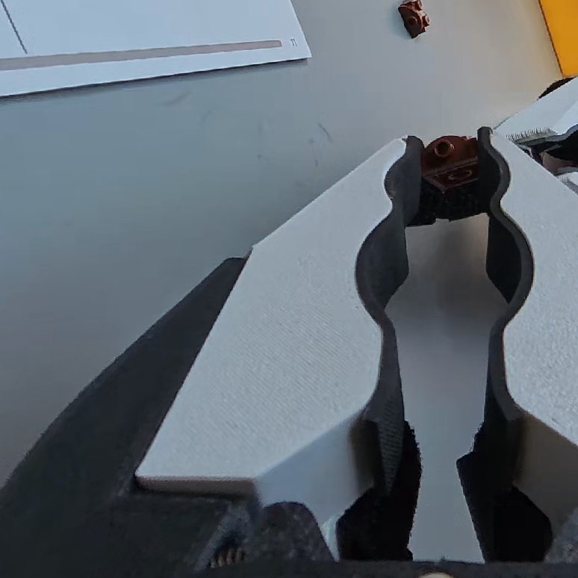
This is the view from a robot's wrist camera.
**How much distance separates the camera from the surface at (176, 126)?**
approximately 15.7 cm

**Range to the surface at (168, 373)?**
approximately 8.6 cm

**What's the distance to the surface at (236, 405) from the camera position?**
approximately 8.0 cm

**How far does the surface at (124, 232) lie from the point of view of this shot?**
approximately 14.4 cm

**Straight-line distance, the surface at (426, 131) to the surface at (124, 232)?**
approximately 16.4 cm

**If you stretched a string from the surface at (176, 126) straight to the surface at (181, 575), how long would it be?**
approximately 11.5 cm

